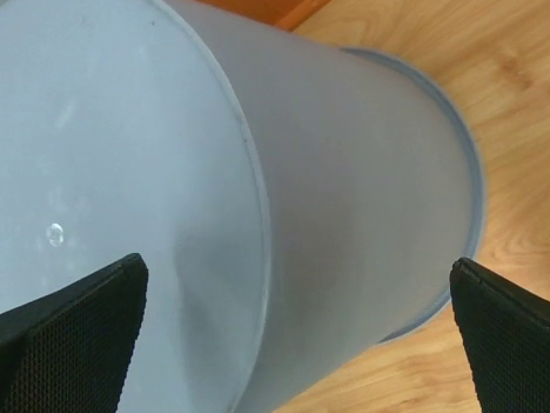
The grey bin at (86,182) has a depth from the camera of 18.6 centimetres.
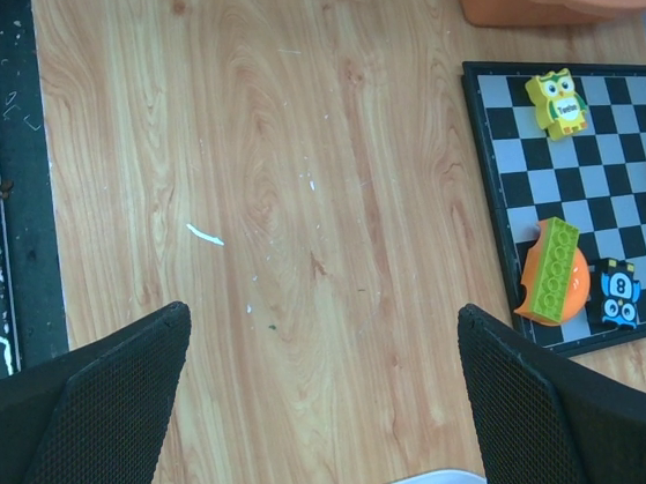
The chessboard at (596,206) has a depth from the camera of 53.0 centimetres.
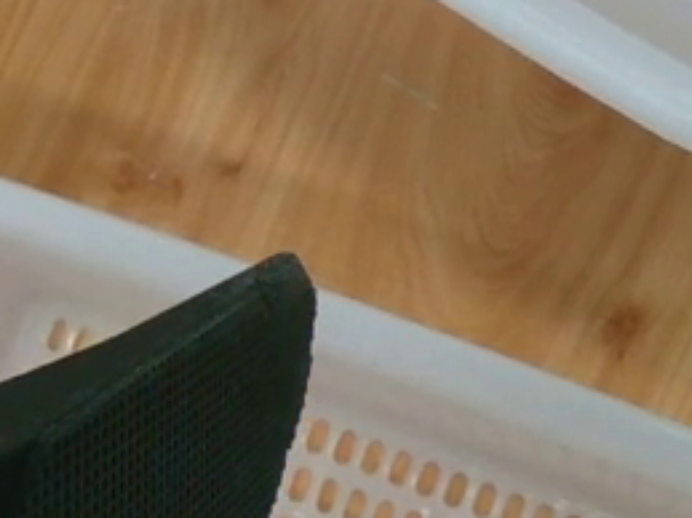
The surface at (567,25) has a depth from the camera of 20.1 centimetres.
